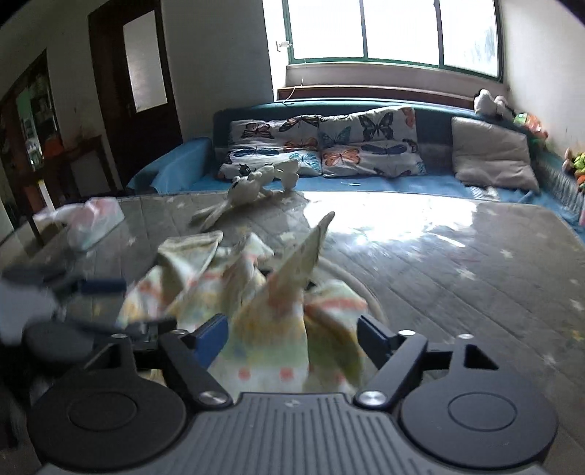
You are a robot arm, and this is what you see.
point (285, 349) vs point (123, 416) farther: Point (285, 349).
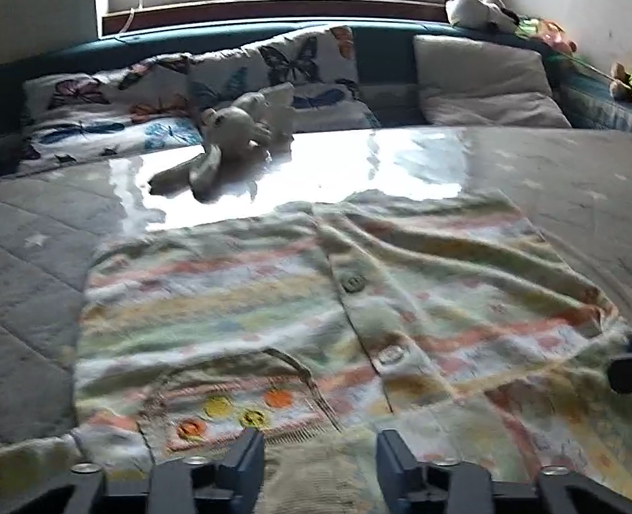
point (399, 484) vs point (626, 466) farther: Point (626, 466).
